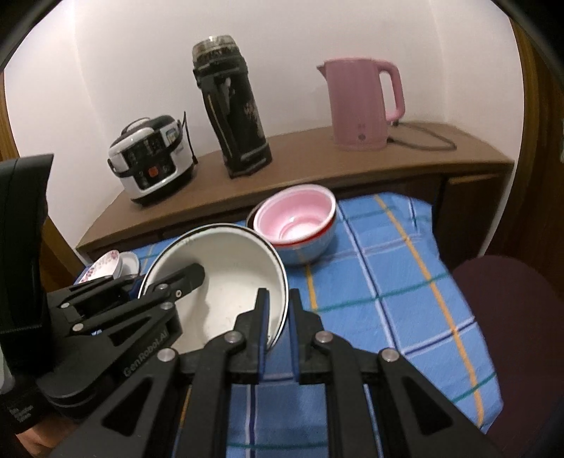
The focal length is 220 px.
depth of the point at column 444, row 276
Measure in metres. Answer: 0.220 m
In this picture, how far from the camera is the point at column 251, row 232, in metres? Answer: 0.141 m
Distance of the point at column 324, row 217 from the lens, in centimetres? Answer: 31.0 cm
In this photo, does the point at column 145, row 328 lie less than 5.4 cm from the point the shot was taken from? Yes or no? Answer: no
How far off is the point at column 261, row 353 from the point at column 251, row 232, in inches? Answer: 3.3 in
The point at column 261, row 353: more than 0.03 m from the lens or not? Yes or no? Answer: yes
